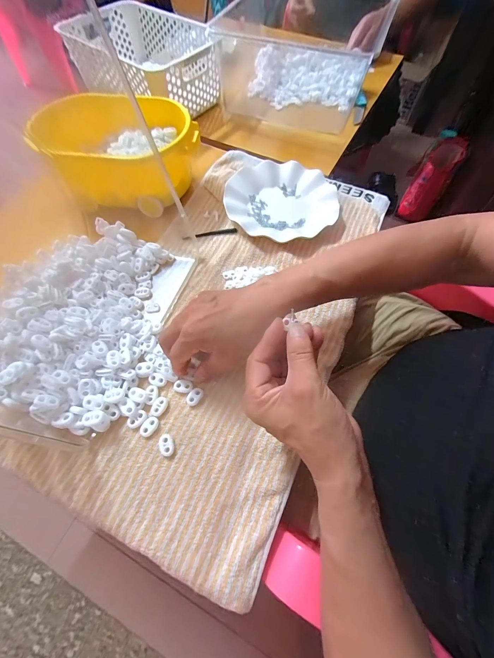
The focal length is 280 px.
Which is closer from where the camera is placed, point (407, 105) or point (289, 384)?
point (289, 384)

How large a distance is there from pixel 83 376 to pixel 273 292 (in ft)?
0.763

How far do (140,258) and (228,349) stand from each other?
8.51 inches

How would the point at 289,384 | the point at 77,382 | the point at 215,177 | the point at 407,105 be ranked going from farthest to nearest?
1. the point at 407,105
2. the point at 215,177
3. the point at 77,382
4. the point at 289,384

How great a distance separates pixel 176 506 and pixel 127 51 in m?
0.972

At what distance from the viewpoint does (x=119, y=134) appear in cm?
49.4

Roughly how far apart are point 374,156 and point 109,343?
1.362 metres

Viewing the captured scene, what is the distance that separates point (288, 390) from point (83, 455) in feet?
0.794

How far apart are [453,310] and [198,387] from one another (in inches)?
16.78

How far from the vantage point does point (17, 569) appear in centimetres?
66.1

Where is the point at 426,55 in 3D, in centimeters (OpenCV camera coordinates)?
(87.7, -134.1, 137.4)

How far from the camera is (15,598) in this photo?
0.641 m

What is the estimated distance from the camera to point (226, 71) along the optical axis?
27.20 inches

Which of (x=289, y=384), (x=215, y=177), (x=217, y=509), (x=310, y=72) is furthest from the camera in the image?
(x=310, y=72)

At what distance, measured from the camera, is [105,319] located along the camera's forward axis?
35.1 cm

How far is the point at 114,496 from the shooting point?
0.289 m

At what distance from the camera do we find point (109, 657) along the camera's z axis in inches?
23.43

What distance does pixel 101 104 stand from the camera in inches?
18.51

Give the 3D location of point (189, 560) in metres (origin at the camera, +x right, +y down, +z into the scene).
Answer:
(-0.054, 0.218, 0.264)

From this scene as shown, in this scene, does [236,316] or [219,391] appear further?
[219,391]

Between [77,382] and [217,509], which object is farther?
[77,382]

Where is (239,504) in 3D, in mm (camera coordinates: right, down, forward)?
(-8, 178, 284)

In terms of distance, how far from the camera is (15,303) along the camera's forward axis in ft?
1.047
